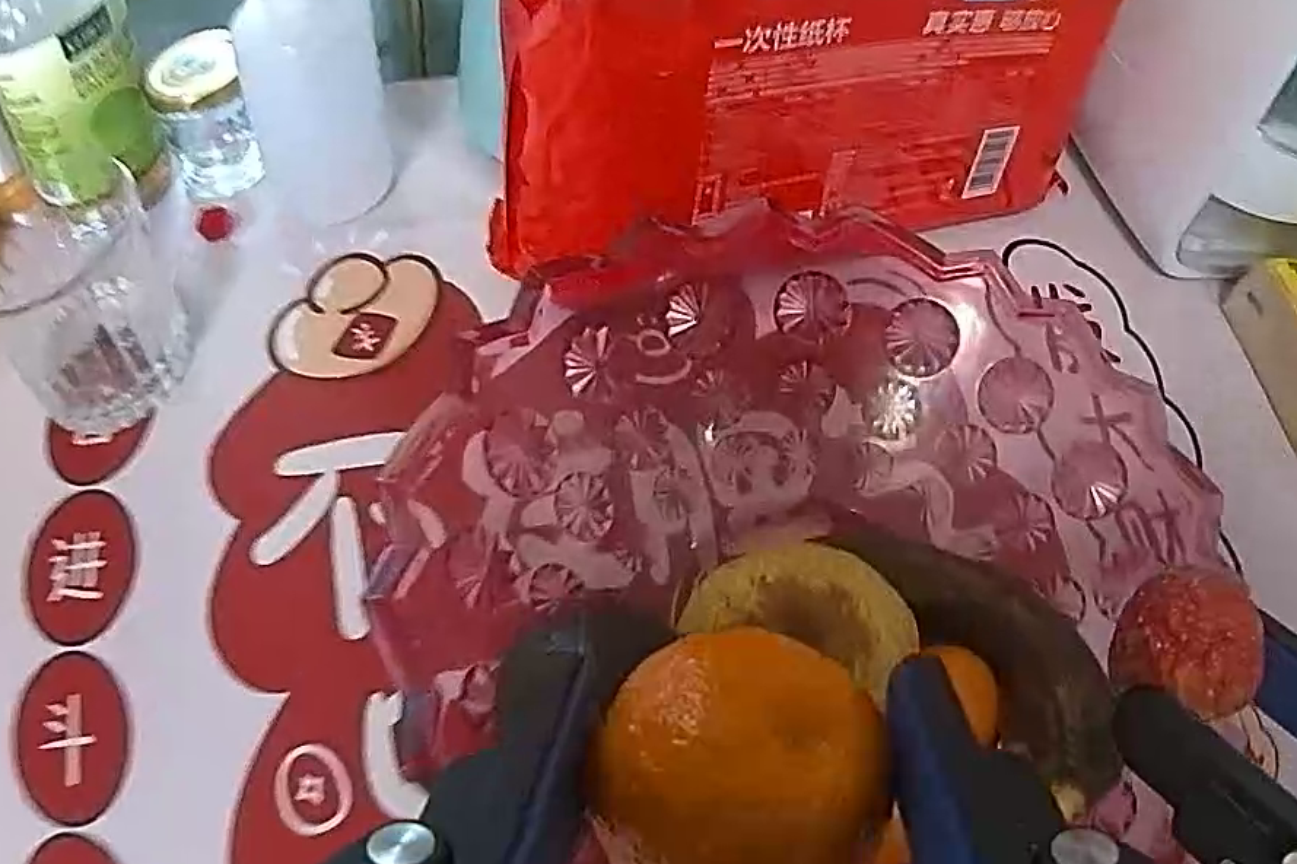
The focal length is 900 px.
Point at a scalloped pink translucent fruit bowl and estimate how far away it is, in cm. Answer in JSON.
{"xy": [823, 371], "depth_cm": 34.1}
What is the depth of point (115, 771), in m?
0.242
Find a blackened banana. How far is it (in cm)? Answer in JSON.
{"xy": [1005, 634], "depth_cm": 27.2}
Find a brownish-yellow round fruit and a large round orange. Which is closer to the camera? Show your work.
Brownish-yellow round fruit: pixel (801, 612), depth ≈ 24.5 cm
Large round orange: pixel (743, 787), depth ≈ 9.4 cm
Depths: 9.4 < 24.5
Closer to the camera: large round orange
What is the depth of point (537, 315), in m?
0.283
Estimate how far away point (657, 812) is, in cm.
9.4
